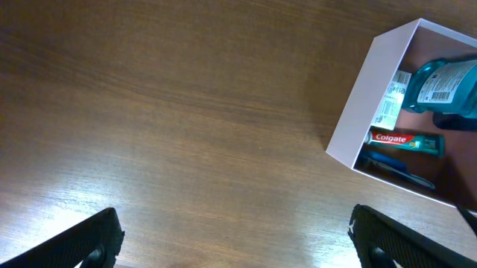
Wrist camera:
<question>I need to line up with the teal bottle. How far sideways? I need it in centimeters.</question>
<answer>For the teal bottle: 25.1 cm right.</answer>
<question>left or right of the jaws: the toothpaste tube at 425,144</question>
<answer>I'm going with right.</answer>
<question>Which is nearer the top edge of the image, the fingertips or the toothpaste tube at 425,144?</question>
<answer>The toothpaste tube at 425,144 is closer to the top edge than the fingertips.</answer>
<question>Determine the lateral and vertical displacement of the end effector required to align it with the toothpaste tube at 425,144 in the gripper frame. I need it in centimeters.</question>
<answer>It's 29.0 cm right and 10.5 cm down.</answer>
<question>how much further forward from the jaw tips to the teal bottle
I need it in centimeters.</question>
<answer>Approximately 21.9 cm.</answer>
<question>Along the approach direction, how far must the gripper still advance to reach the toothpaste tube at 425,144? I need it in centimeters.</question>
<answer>I'd say 25.9 cm.</answer>
